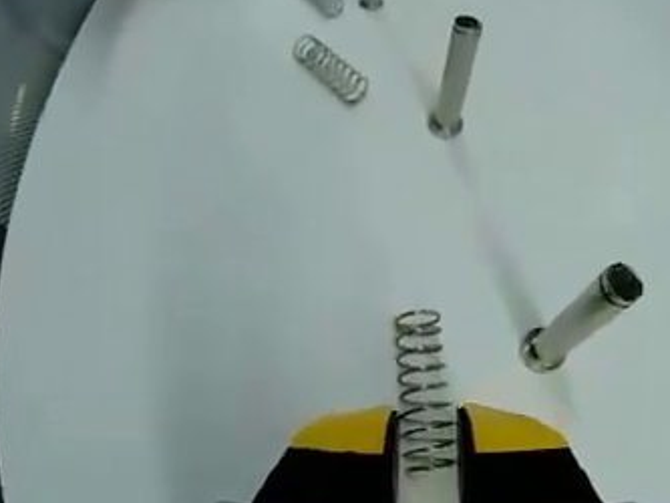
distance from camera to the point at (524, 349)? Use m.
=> 0.134 m
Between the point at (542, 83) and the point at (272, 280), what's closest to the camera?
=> the point at (272, 280)
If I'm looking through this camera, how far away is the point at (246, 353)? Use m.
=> 0.139 m
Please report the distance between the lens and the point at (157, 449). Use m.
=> 0.122 m
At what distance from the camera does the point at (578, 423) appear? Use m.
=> 0.118 m
